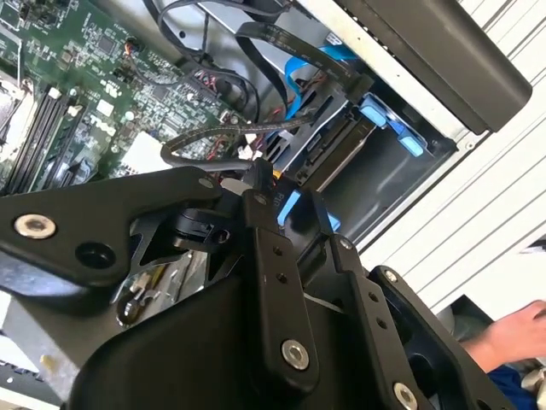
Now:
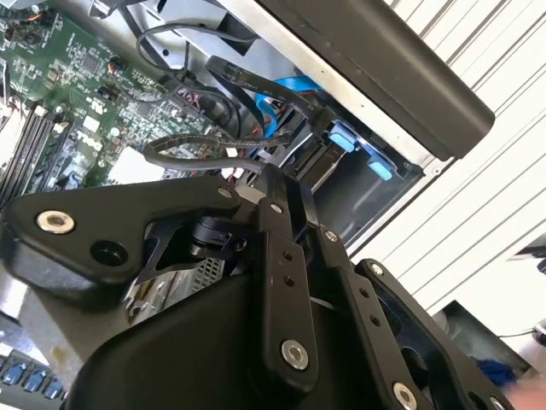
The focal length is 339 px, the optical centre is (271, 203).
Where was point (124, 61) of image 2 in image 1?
[140, 42]
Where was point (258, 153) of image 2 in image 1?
[279, 134]
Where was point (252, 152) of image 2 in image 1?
[272, 134]
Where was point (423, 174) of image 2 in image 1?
[456, 149]
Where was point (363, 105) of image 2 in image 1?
[398, 75]
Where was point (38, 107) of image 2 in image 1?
[52, 89]
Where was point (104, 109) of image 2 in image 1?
[118, 93]
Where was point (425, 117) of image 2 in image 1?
[461, 88]
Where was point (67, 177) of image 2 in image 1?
[79, 163]
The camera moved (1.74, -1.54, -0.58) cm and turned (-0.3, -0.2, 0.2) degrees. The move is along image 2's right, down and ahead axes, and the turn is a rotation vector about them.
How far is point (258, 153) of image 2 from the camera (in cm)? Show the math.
Same point in image 1: (279, 134)
Lens distortion: small
Without the rotation = (279, 134) rotated by (0.3, 0.2, -0.2) degrees = (280, 132)
Shift in x = 280 - 258 = 22 px
Pixels from centre = 280 - 271 = 9 px
Depth = (focal length * move right - pixels from centre * move ahead) / shift = (339 * 1.74 - 9 * (-0.58)) / 22 = (589.86 - (-5.22)) / 22 = 595.08 / 22 = 27.0 cm
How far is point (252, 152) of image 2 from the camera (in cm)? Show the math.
Same point in image 1: (272, 134)
Lens distortion: small
Without the rotation = (272, 134) rotated by (0.3, 0.2, -0.2) degrees = (273, 132)
Shift in x = 273 - 252 = 21 px
Pixels from centre = 273 - 271 = 2 px
Depth = (focal length * move right - pixels from centre * move ahead) / shift = (339 * 1.74 - 2 * (-0.58)) / 21 = (589.86 - (-1.16)) / 21 = 591.02 / 21 = 28.1 cm
